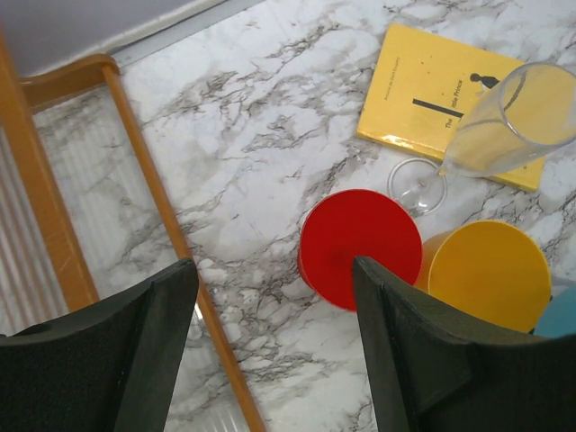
Give me the depth of pixel (357,132). Give it in inches. Digits only. -> 16.1
Give me the depth of pixel (271,22). Give it in inches. Digits only. -> 17.3
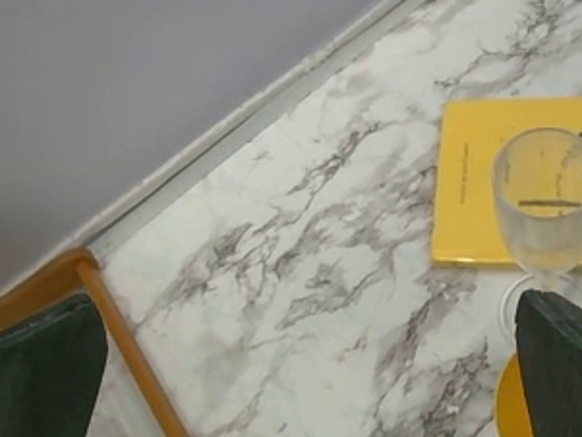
Give me the depth of pixel (546,76). Give it in inches. Digits only. -> 25.1
Give me the depth of pixel (437,414). Give it in inches. Digits only. -> 21.2
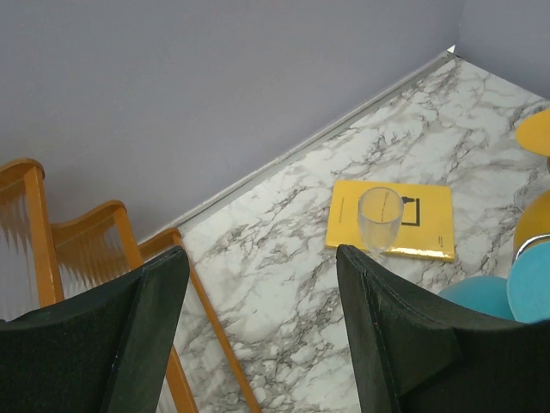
Give me the depth of pixel (322,230). Give it in inches. Digits only. -> 25.3
Give me the depth of pixel (278,369). Give it in inches. Digits only. -> 20.6
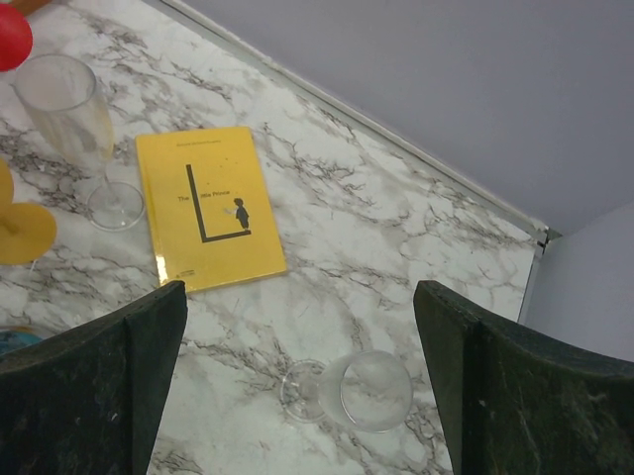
Give me the depth of pixel (528,139). Give it in inches. Digits only. -> 21.2
Give me the depth of pixel (565,67). Give it in inches. Digits only. -> 17.4
